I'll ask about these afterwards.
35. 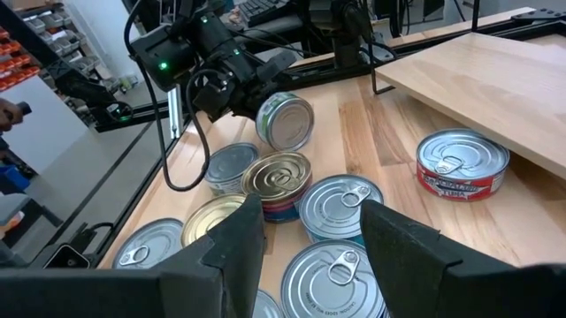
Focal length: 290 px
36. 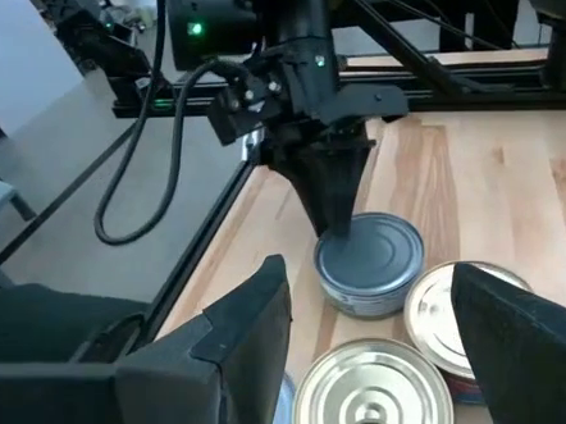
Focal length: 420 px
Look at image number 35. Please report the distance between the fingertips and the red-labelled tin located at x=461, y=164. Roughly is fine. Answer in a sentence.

The Euclidean distance from the gripper fingertips to the red-labelled tin located at x=461, y=164 is 25cm.

